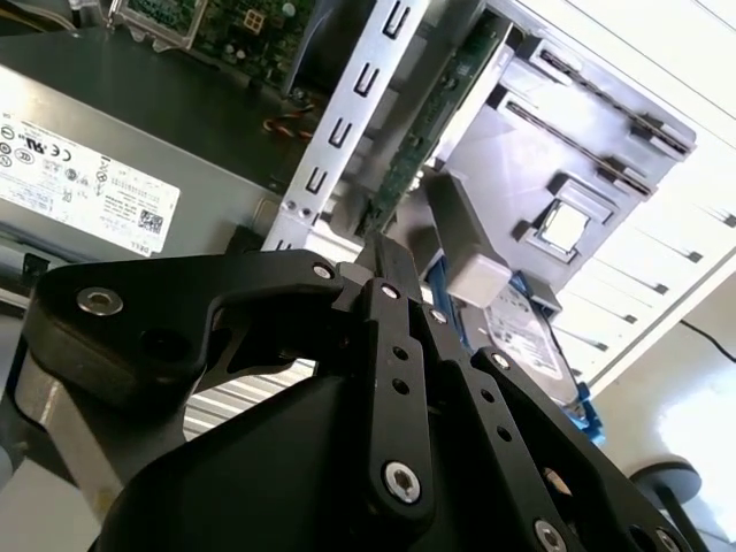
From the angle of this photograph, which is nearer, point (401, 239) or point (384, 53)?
point (384, 53)

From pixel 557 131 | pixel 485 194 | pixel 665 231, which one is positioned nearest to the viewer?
pixel 557 131

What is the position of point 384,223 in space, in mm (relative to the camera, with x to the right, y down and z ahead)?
(12, -33, 294)

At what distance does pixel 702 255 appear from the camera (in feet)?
1.33

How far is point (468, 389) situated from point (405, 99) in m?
0.28

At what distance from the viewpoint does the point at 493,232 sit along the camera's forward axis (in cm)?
38.4

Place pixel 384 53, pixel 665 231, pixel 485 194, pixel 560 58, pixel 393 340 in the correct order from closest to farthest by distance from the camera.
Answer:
1. pixel 393 340
2. pixel 384 53
3. pixel 560 58
4. pixel 485 194
5. pixel 665 231

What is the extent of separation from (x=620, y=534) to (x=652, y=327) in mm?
445

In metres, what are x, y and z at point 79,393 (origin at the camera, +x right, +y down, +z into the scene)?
(-0.043, 0.018, 0.067)

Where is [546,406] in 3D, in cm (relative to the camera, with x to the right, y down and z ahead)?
(4.2, 3.1, 10.6)

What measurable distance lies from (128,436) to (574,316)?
444mm

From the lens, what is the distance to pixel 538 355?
321mm

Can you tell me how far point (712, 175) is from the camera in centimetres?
36.5

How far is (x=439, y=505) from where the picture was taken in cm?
7.0

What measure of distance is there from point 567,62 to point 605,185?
0.361ft

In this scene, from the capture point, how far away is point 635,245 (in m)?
0.40

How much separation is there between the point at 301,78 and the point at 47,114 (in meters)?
0.11

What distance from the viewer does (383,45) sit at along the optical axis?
16.1 centimetres

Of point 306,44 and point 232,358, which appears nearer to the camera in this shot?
point 232,358

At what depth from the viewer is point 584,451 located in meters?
0.09

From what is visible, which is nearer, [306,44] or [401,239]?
[306,44]

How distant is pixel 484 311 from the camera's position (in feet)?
1.08
